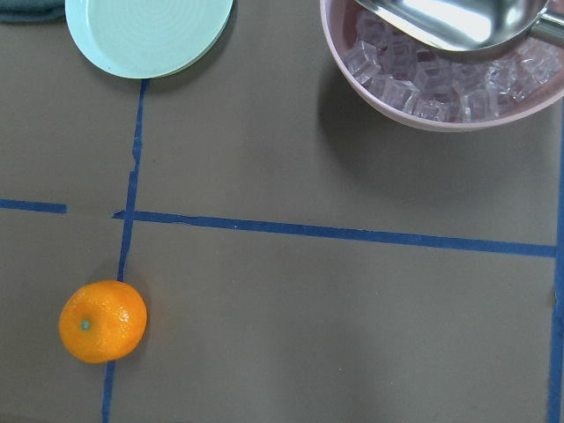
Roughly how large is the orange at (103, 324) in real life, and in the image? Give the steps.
True size ≈ 7.0 cm
Edge pixels: (95, 283), (110, 360)
Size in the image = √((110 - 95)² + (360 - 283)²) = 78 px
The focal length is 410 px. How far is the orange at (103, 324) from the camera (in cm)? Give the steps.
Distance from the camera = focal length × true size / size in the image = 410 × 7.0 / 78 = 36.8 cm
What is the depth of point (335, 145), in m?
0.387
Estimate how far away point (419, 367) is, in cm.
35.9
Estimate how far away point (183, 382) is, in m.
0.394
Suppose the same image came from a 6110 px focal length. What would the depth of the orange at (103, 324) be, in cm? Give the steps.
Distance from the camera = focal length × true size / size in the image = 6110 × 7.0 / 78 = 548.3 cm
